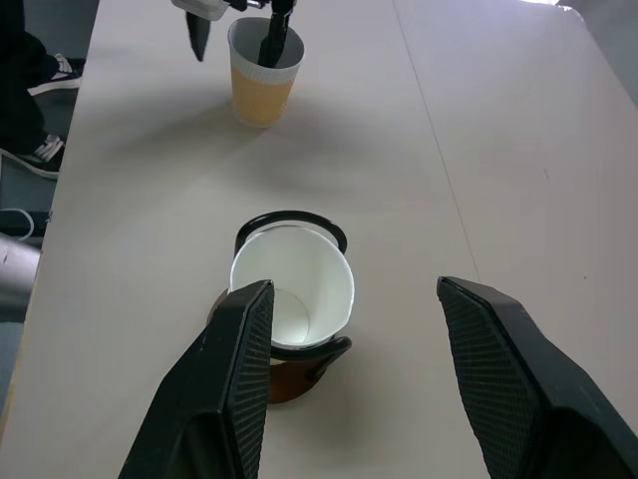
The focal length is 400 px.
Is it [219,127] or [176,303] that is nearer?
[176,303]

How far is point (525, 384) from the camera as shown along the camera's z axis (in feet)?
0.207

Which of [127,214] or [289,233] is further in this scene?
[127,214]

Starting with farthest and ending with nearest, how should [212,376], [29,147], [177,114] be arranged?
[29,147] → [177,114] → [212,376]

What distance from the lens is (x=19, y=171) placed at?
1.117 meters

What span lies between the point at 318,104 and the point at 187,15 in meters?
0.164

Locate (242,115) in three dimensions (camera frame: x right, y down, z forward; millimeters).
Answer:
(-72, -128, 402)

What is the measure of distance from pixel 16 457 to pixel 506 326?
0.312m

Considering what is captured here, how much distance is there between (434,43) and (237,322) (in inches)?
23.56

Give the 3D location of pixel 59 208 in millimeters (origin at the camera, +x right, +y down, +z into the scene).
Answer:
(-211, -27, 325)

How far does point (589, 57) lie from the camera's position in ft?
2.126

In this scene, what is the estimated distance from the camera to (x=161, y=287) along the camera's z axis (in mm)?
315

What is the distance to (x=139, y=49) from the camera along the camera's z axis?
0.420 metres

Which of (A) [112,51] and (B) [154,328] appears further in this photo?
(A) [112,51]

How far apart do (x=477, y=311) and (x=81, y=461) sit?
0.288 m

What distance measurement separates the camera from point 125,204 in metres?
0.340

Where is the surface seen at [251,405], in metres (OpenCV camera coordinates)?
(-0.011, 0.030, 0.071)

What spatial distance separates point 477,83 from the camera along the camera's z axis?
1.771ft

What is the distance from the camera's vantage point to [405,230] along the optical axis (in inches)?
15.75

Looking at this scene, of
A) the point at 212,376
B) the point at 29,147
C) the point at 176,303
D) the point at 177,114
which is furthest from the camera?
the point at 29,147

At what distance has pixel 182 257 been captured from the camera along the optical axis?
0.330 meters

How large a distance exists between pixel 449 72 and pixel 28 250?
60.4cm

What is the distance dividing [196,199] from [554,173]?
43.7 cm
